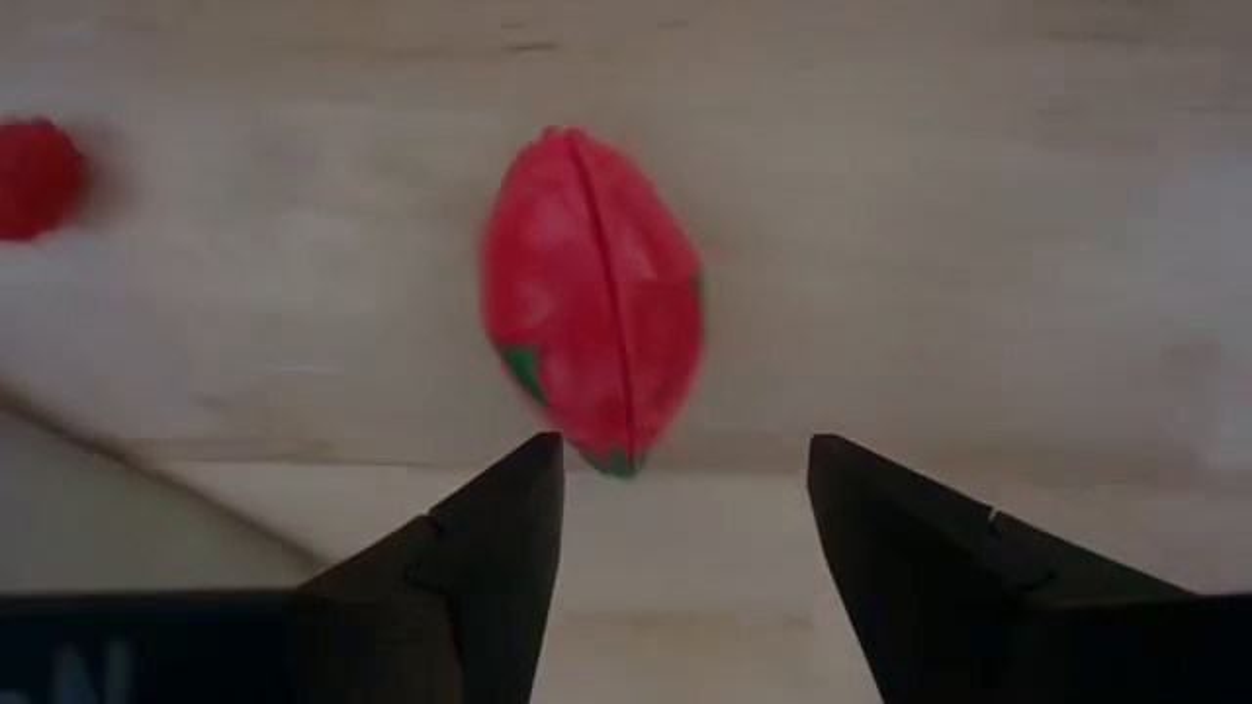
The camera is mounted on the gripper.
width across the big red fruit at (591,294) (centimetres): 5.7
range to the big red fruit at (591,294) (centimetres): 11.9
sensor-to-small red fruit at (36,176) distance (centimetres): 13.8
